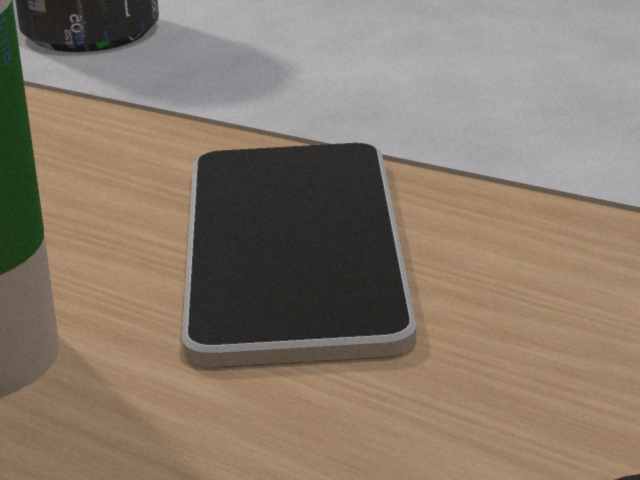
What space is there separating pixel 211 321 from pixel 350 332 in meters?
0.045

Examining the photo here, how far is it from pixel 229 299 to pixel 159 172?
0.124m

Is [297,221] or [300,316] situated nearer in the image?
[300,316]

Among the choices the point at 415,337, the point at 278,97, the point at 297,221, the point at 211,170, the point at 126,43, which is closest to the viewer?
the point at 415,337

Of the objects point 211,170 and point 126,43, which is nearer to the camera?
point 211,170

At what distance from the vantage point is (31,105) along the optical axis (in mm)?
680

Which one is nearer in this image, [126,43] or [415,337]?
[415,337]

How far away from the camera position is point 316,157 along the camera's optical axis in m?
0.597

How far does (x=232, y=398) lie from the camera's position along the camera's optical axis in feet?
1.523

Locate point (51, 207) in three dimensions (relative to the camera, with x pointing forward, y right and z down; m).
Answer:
(0.587, -0.101, -0.012)

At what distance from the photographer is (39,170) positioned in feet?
2.026

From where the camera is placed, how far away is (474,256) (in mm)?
538

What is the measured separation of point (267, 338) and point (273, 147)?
145 millimetres

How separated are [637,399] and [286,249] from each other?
0.445 ft

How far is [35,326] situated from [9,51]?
8.6cm

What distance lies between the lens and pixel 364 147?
0.604 metres

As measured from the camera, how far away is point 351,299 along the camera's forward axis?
49.8 centimetres

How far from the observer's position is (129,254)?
550 millimetres

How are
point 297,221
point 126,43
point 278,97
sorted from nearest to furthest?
point 297,221
point 278,97
point 126,43

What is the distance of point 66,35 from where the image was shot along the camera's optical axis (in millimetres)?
720

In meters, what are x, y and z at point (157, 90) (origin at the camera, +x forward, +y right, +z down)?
(0.683, -0.071, -0.065)

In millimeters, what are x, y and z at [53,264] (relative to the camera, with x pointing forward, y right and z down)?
(546, -93, 9)

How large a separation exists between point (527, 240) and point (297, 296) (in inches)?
3.69
